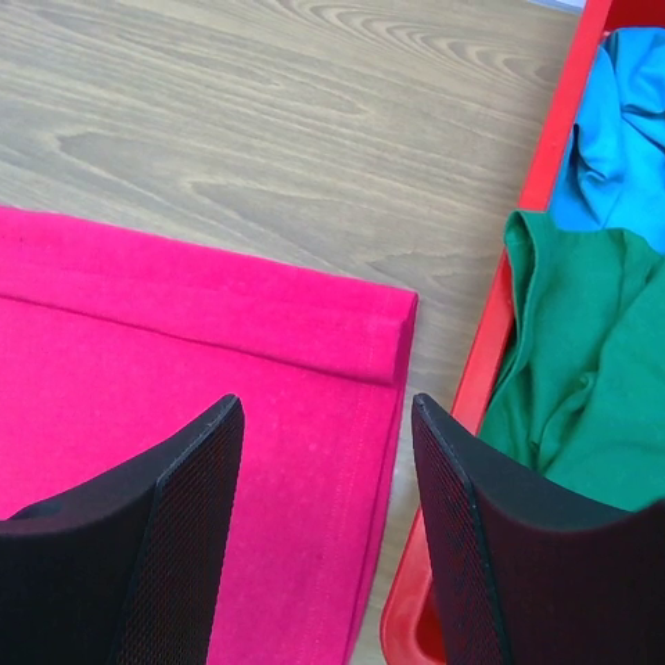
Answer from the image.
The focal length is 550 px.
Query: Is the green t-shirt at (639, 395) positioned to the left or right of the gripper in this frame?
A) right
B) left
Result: A
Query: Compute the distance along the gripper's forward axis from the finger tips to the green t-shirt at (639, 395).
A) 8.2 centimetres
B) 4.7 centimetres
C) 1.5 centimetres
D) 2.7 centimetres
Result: B
